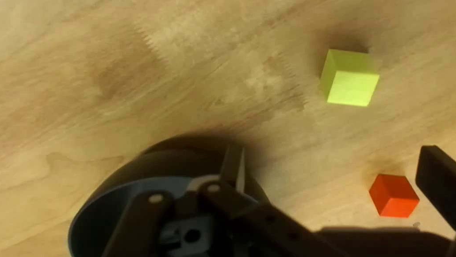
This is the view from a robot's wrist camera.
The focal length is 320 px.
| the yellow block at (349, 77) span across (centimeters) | 4.3 |
